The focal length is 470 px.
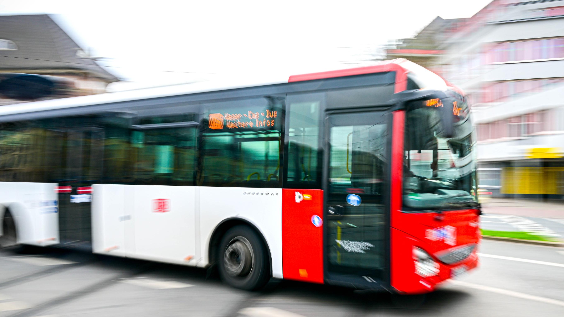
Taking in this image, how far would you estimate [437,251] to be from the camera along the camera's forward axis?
518 centimetres

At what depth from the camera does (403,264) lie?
5.07 metres

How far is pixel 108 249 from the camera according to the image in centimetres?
811

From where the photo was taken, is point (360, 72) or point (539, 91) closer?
point (360, 72)

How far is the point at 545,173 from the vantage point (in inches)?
1266

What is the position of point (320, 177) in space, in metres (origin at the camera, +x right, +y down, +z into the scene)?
(0.48, 0.23, 5.79)

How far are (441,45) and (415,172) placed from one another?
40.6 ft

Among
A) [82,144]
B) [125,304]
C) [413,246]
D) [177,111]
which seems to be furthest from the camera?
[82,144]

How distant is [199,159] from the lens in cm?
698

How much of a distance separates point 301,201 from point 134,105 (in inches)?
144

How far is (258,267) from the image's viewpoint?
20.6ft

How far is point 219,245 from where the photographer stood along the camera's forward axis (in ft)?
22.5

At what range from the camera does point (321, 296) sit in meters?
6.22

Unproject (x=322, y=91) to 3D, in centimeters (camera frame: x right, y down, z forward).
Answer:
(52, -85, 596)

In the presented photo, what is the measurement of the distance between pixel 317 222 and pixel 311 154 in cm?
85

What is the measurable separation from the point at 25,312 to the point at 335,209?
3833 millimetres

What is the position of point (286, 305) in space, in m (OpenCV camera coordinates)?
(0.06, 1.83, 5.79)

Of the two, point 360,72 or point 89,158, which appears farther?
point 89,158

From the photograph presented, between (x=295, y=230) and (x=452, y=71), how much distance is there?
16.3 m

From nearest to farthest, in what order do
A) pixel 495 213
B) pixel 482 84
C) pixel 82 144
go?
pixel 82 144 < pixel 495 213 < pixel 482 84

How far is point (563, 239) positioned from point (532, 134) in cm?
2245

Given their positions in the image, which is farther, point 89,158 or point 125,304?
point 89,158

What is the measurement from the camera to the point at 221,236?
269 inches
